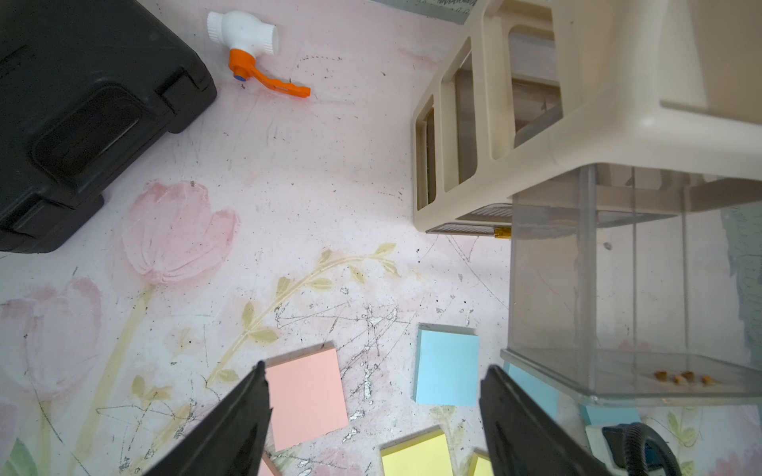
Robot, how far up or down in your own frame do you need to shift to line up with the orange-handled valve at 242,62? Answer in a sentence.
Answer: Aligning the fingers with the orange-handled valve at 242,62, as seen in the wrist camera, takes a vertical move of 4.4 inches up.
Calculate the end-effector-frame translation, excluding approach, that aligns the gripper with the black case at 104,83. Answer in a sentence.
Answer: You point straight at the black case at 104,83 after moving 9.6 inches left and 3.6 inches up.
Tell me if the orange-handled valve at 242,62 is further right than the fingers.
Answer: no
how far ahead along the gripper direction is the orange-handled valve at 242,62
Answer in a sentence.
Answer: Along the gripper's pointing direction, the orange-handled valve at 242,62 lies ahead of the fingertips by 11.6 inches.
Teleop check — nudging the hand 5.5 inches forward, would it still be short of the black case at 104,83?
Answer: yes
